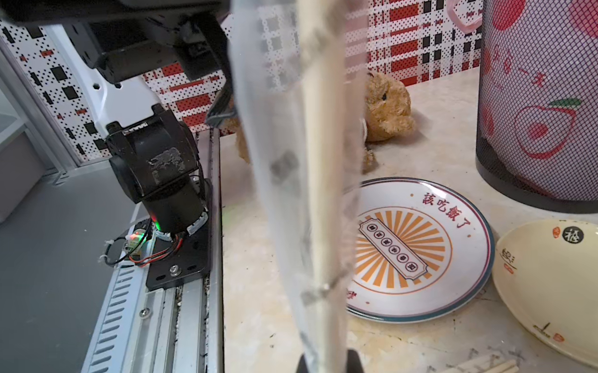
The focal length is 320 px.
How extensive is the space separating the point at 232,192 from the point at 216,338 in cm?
23.6

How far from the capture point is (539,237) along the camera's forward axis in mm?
317

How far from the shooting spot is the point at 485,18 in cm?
34.4

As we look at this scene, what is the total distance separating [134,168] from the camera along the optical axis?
357 mm

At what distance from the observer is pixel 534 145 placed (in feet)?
1.09

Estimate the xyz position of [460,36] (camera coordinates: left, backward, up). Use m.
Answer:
(-0.383, -0.741, 0.328)

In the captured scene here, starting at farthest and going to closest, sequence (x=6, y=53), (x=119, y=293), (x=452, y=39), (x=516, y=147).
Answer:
(x=452, y=39) → (x=6, y=53) → (x=119, y=293) → (x=516, y=147)

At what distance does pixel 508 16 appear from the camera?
0.990 feet

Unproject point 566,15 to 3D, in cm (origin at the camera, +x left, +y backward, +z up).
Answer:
(-22.7, -25.8, 13.4)

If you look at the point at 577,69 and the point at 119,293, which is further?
the point at 119,293

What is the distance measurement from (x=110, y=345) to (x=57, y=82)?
502 mm

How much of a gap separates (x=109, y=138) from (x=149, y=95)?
0.06 meters

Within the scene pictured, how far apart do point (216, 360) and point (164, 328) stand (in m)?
0.07

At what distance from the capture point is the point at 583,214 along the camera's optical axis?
34.2 centimetres

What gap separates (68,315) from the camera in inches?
14.93

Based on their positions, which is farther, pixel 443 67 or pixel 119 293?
pixel 443 67

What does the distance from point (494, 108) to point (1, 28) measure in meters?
0.76

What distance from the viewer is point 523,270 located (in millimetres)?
297

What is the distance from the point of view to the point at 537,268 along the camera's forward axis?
29.7 cm

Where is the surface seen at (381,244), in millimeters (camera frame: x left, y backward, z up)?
(-95, -359, -62)

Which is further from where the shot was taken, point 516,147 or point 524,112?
point 516,147

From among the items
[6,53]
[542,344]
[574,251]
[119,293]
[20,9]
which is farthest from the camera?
[6,53]

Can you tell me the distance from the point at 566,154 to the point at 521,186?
2.41 inches
